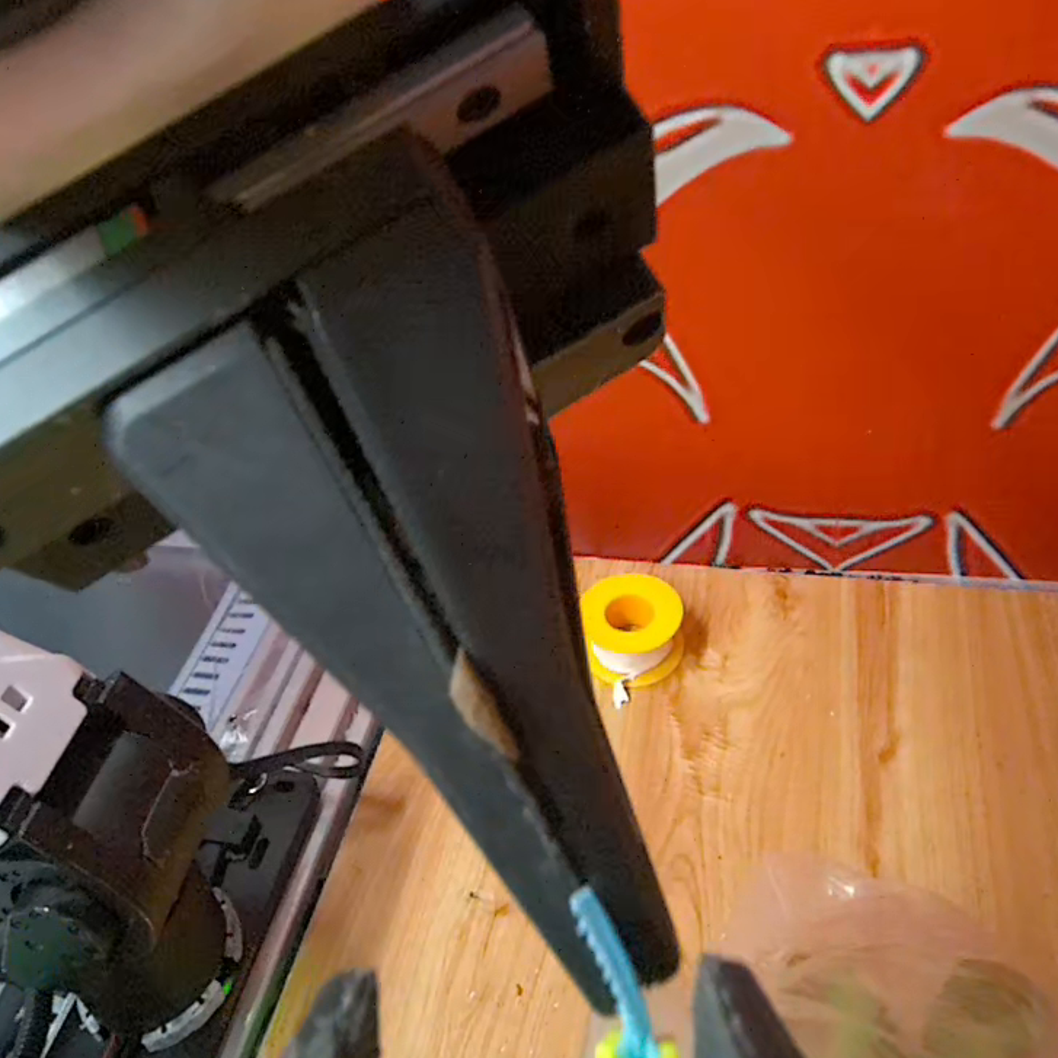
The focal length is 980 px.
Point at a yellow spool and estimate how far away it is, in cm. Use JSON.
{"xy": [630, 611], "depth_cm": 55.3}
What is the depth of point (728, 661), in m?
0.540
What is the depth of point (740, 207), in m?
0.510
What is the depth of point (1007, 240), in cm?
49.1
